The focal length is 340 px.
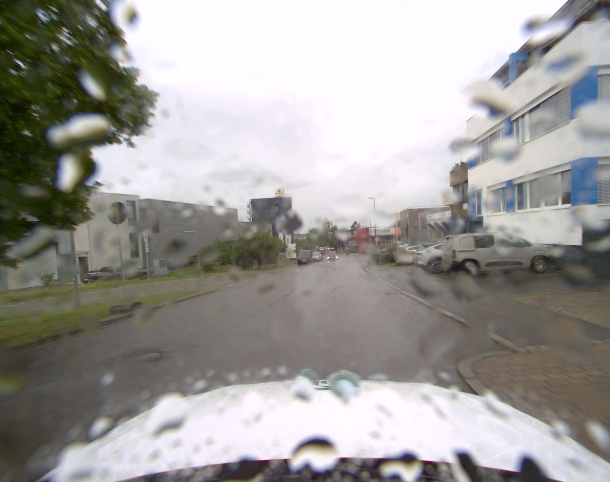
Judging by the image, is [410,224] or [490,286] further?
[410,224]

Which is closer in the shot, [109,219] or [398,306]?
[398,306]

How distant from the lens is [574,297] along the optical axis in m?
7.90

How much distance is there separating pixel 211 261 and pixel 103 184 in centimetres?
2150

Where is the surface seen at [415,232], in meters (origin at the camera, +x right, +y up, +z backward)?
(21.83, 1.56, -65.28)

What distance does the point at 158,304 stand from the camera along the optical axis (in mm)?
10384

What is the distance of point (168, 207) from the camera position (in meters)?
41.1

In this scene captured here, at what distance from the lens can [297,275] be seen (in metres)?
22.5

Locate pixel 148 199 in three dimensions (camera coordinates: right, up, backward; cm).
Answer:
(-1676, 440, -3795)

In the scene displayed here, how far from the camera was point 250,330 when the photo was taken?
6.88 meters

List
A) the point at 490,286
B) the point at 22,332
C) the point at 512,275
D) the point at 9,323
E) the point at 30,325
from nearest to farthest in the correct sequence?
the point at 22,332 < the point at 30,325 < the point at 9,323 < the point at 490,286 < the point at 512,275

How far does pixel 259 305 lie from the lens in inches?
391

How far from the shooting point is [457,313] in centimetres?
726

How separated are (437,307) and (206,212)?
145 feet

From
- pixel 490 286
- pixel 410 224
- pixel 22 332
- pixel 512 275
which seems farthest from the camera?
pixel 410 224

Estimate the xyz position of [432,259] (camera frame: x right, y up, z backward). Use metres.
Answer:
(6.32, -0.94, -16.38)

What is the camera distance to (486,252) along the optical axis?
1314 centimetres

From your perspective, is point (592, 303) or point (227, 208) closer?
point (592, 303)

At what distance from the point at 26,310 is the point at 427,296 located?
11600mm

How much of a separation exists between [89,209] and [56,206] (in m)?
0.86

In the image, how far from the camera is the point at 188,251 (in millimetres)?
44362

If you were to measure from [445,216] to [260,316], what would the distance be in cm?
4243

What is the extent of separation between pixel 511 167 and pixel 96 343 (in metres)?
18.7
